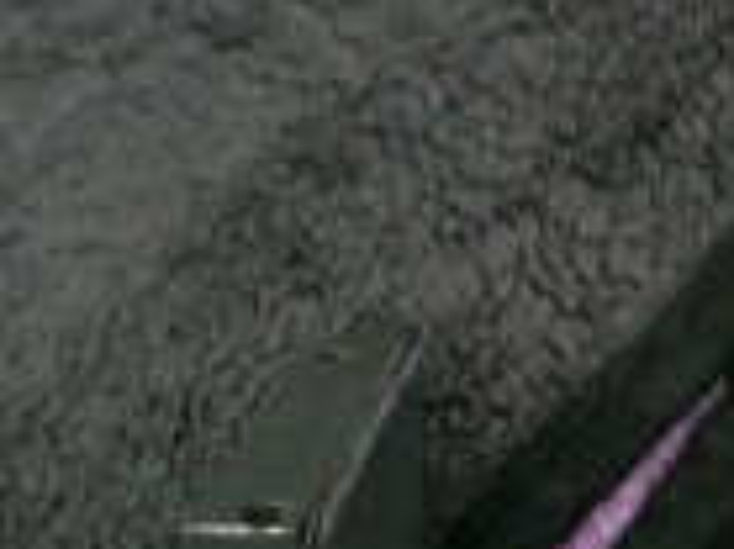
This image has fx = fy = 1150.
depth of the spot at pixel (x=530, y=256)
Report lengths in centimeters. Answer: Approx. 12 cm.
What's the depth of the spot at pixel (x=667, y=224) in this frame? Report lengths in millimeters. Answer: Approx. 117 mm.
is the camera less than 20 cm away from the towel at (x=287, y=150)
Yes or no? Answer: Yes.
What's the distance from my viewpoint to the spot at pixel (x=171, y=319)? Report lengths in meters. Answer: Approx. 0.14 m.
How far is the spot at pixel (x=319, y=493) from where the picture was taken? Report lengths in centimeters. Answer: Approx. 7 cm.
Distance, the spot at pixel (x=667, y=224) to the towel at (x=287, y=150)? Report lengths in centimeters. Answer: Approx. 5 cm.
